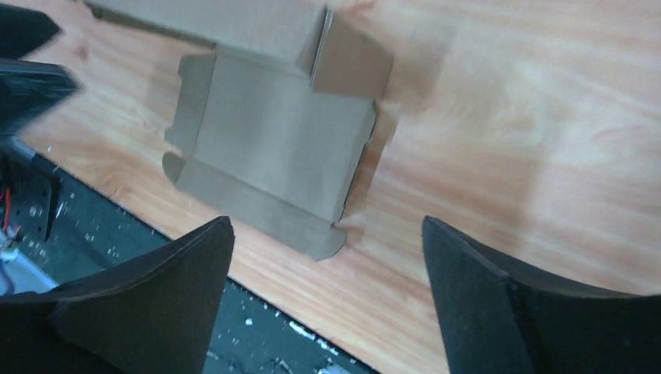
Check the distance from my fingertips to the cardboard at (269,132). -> It's 101 mm.
